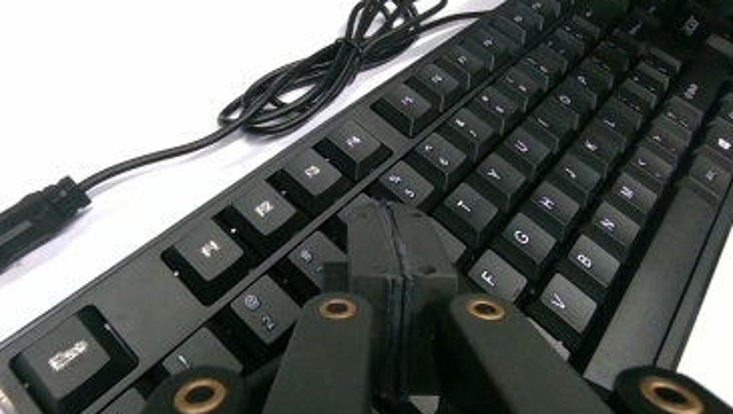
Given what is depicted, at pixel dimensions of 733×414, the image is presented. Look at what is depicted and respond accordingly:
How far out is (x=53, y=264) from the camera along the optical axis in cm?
11.9

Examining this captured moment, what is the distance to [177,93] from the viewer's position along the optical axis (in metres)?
0.164

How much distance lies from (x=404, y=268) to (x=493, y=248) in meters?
0.063

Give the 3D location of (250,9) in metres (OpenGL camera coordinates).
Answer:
(-0.055, 0.093, -0.202)

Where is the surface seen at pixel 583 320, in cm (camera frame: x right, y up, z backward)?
(6.0, -3.1, -12.2)

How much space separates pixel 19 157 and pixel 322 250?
4.21 inches

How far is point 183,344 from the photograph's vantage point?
0.096 meters

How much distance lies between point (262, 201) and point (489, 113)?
91 millimetres

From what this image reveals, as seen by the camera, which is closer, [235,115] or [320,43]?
[235,115]

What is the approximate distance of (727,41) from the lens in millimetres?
239

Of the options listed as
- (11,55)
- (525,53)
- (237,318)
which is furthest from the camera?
(525,53)

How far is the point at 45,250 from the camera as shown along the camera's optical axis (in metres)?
0.121

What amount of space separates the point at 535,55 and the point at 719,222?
0.093 m

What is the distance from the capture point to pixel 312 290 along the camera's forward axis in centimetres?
11.2

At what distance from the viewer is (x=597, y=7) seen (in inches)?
8.78

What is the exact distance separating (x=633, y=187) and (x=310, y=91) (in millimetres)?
120

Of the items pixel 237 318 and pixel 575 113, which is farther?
pixel 575 113

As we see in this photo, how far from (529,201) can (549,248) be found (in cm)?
1.7

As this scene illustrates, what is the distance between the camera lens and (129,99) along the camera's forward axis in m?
0.158

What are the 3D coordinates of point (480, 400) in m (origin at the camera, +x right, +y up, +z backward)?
(0.015, -0.025, -0.057)

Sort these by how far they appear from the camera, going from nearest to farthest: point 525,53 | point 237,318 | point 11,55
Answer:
point 237,318 → point 11,55 → point 525,53

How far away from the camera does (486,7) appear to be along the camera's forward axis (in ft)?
0.798

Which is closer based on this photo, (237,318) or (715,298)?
(237,318)
